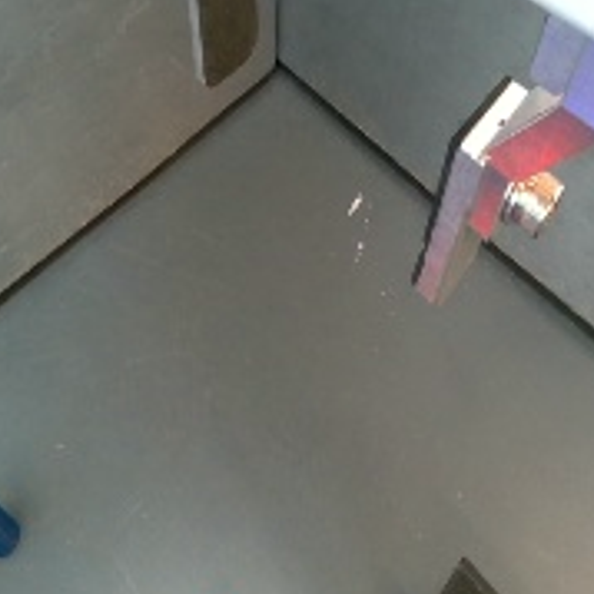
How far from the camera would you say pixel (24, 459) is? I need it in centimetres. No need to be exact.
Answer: 29cm.
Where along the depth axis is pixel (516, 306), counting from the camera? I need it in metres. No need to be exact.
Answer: 0.33m.
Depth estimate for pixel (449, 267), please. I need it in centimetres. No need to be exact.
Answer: 13cm.
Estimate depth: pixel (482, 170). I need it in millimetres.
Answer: 105mm.
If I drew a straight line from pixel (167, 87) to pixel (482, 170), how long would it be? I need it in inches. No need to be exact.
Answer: 12in.
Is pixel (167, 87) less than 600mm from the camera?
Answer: Yes.
